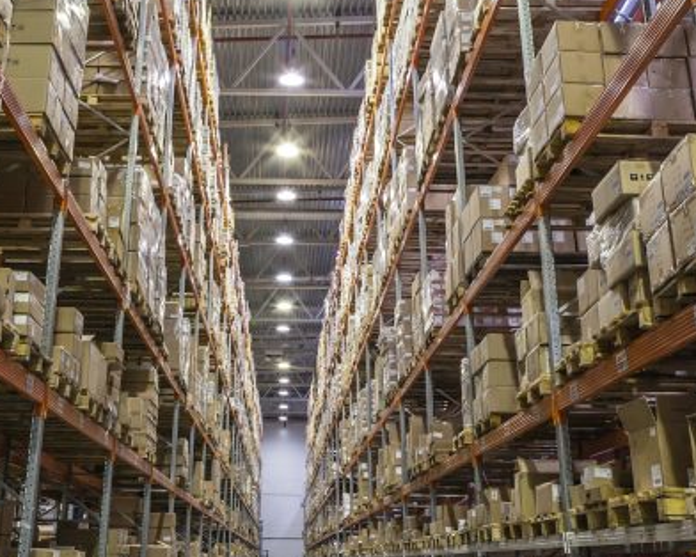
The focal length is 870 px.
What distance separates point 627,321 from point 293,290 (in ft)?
75.6

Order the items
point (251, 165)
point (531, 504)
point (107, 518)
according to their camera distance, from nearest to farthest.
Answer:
point (531, 504) → point (107, 518) → point (251, 165)

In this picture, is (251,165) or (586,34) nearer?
(586,34)

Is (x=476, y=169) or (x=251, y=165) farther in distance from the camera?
(x=251, y=165)

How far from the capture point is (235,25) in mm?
15814

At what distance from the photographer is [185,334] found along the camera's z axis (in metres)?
11.0

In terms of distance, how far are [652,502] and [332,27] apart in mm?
13519

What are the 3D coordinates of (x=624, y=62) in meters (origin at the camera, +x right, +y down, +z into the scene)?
(1.42, -1.11, 4.54)

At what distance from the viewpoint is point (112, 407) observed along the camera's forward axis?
7.25 metres

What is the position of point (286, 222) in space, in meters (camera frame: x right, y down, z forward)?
(-1.67, -1.53, 23.60)

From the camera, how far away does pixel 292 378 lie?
37.5 meters

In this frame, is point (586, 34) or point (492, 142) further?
point (492, 142)

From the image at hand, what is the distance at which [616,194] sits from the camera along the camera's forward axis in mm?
4576

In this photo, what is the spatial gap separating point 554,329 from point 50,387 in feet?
10.8

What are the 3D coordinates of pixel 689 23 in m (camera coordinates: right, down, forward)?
(2.03, -1.52, 5.26)

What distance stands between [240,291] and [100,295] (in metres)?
13.0

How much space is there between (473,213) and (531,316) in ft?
4.50

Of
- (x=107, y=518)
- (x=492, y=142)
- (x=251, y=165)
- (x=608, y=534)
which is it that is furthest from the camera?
(x=251, y=165)

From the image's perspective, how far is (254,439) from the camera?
28885mm

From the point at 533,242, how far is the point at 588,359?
1856mm

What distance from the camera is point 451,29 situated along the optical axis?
24.2 feet

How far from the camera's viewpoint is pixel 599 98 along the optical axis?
4870mm

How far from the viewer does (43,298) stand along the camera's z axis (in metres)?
5.60
